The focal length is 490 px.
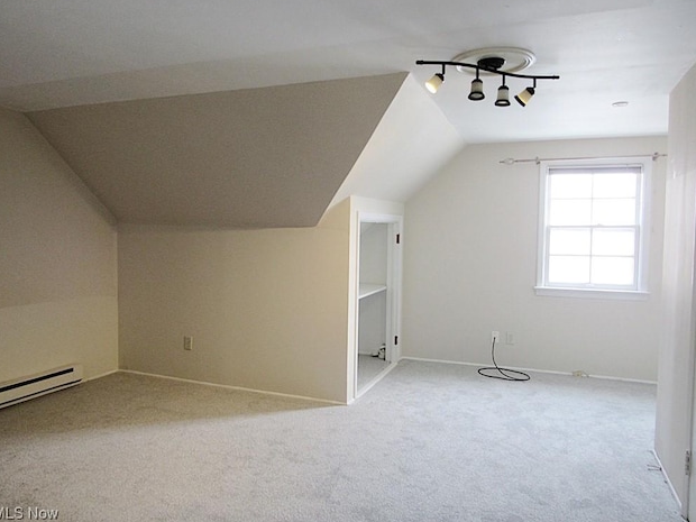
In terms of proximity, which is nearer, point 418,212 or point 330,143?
point 330,143

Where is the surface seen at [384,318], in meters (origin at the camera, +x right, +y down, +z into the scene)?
(0.38, 0.59, 5.13)

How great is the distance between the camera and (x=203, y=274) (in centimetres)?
428

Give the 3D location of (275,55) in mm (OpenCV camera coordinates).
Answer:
(-360, -1022, 2452)

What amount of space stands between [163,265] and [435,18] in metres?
3.31

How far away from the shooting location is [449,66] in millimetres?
2592

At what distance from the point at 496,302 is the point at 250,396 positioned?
8.19 ft

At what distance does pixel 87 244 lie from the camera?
4.32 m

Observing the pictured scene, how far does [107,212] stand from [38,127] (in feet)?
3.09

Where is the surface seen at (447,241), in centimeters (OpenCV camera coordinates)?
(100, -19, 497)

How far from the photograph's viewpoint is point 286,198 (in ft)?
12.0

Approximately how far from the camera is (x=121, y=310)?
4.62 metres

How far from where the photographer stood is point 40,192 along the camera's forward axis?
3883 millimetres

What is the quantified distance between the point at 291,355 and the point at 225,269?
93 centimetres

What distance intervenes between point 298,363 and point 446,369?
1593 mm

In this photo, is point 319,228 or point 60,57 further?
point 319,228

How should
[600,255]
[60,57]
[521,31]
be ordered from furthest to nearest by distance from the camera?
1. [600,255]
2. [60,57]
3. [521,31]

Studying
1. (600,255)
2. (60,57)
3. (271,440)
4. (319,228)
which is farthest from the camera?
(600,255)

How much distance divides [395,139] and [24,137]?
2.80 meters

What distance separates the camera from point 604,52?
2373 mm

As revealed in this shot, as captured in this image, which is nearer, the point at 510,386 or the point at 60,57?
the point at 60,57

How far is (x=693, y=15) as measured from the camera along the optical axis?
1.96m

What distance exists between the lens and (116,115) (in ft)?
11.1
